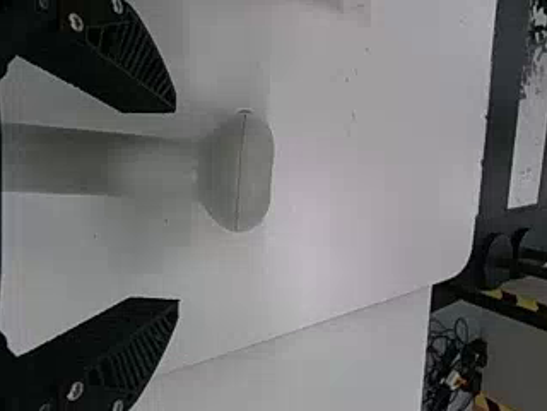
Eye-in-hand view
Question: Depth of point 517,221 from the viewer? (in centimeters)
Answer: The camera is separated from point 517,221 by 209.5 centimeters.

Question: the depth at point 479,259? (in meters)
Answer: The distance between the lens and point 479,259 is 1.916 meters.

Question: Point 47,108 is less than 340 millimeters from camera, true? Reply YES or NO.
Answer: YES

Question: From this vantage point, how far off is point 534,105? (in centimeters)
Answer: In camera coordinates, point 534,105 has a depth of 199.2 centimeters.

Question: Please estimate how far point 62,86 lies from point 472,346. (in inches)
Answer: Measured in 3D, the distance from point 62,86 to point 472,346 is 90.3 inches.

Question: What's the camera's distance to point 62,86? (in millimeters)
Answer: Relative to the camera, point 62,86 sits at a depth of 206 millimeters.

